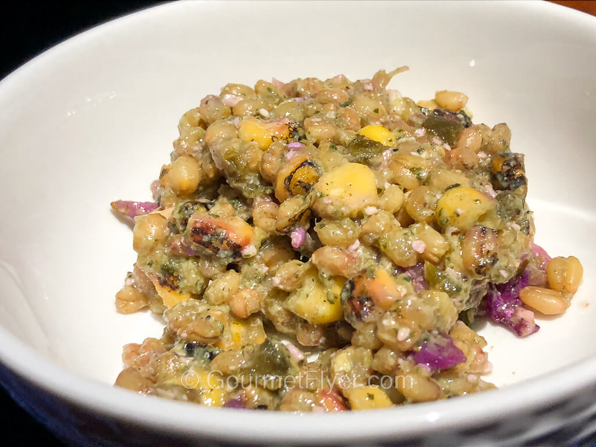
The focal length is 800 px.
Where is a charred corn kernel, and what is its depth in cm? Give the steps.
Position in the image: (221, 234)
Endpoints: (187, 226), (252, 242)
Size in pixels = sqrt((252 - 187)**2 + (242 - 226)**2) = 67 px
True size ~ 1.1 cm
Depth = focal length * true size / size in pixels = 800 * 1.1 / 67 = 13.1 cm
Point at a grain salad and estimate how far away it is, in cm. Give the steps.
Position in the image: (333, 249)
Endpoints: (126, 278), (533, 224)
Size in pixels = sqrt((533 - 126)**2 + (278 - 224)**2) = 411 px
True size ~ 6.5 cm
Depth = focal length * true size / size in pixels = 800 * 6.5 / 411 = 12.7 cm
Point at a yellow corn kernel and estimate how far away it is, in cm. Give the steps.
Position in the image: (346, 191)
Endpoints: (312, 206), (375, 178)
Size in pixels = sqrt((375 - 312)**2 + (206 - 178)**2) = 69 px
True size ~ 1.1 cm
Depth = focal length * true size / size in pixels = 800 * 1.1 / 69 = 12.8 cm
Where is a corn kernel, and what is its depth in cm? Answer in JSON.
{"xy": [463, 207], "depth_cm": 12.1}
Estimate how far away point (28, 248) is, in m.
0.13
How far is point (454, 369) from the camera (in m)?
0.12
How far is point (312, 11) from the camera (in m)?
0.16
